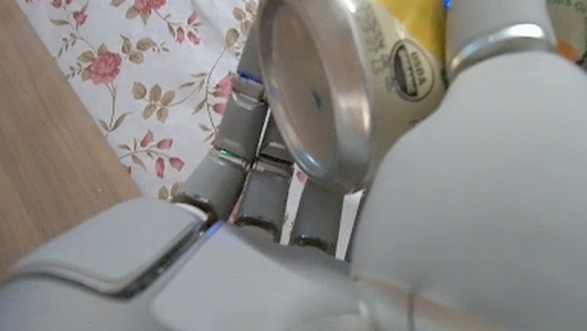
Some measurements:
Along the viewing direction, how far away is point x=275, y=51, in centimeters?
10.6 centimeters

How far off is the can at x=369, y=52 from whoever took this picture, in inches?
3.1 inches

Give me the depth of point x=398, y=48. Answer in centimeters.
8.1 centimeters

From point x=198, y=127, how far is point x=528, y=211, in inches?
17.6 inches

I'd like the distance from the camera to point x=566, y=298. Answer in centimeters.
4.1 centimeters

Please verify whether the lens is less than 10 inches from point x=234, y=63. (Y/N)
N

